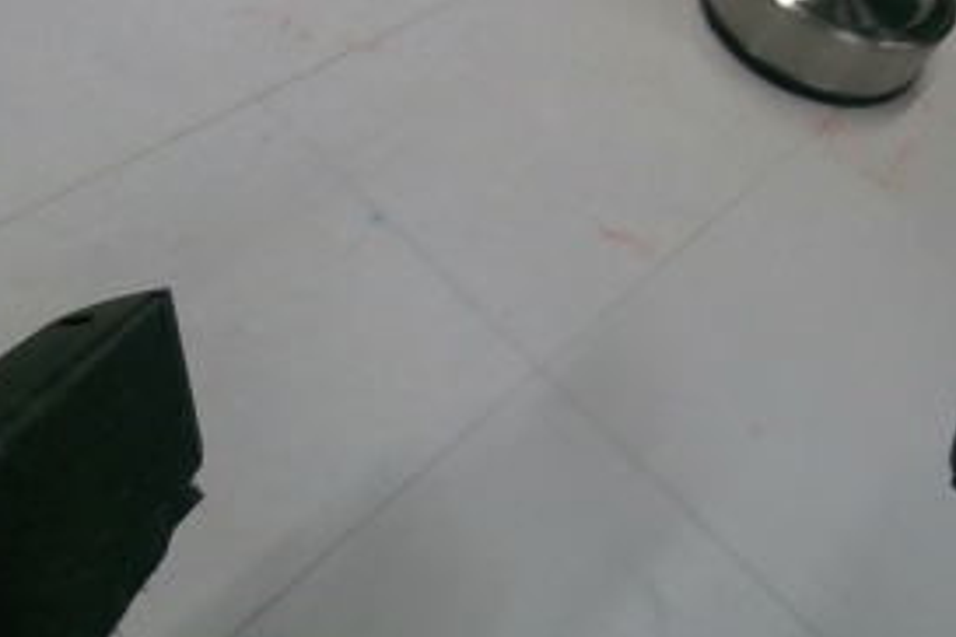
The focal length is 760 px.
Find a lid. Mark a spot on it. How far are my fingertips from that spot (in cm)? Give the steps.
Where the fingertips would meet: at (562, 356), depth: about 10.8 cm
Lid: at (835, 22), depth: about 20.3 cm
Ahead = object depth - fingertip depth = 20.3 - 10.8 = 9.5 cm
Right of the fingertips: about 7.7 cm
Down from the fingertips: about -9.4 cm
Distance = sqrt(ahead^2 + right^2 + down^2) = sqrt(9.5^2 + 7.7^2 + (-9.4)^2) = 15.4 cm
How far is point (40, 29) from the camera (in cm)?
16.9
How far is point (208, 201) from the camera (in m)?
0.159
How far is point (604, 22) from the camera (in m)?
0.212
